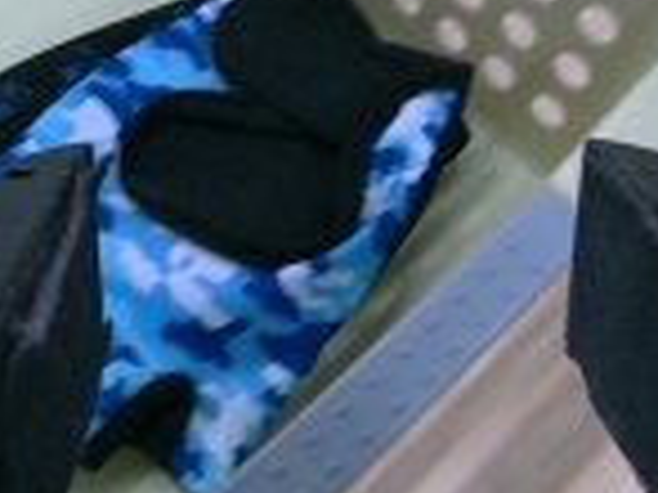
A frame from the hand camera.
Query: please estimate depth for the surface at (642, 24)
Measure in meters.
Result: Roughly 0.197 meters.
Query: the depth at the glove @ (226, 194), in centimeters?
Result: I'd say 21.5 centimeters.
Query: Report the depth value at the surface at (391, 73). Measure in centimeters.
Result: Estimated at 21.9 centimeters.
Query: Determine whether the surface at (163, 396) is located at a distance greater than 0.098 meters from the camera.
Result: Yes
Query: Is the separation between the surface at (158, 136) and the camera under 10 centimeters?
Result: No
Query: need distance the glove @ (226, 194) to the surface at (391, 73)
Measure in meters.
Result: My estimate is 0.046 meters.
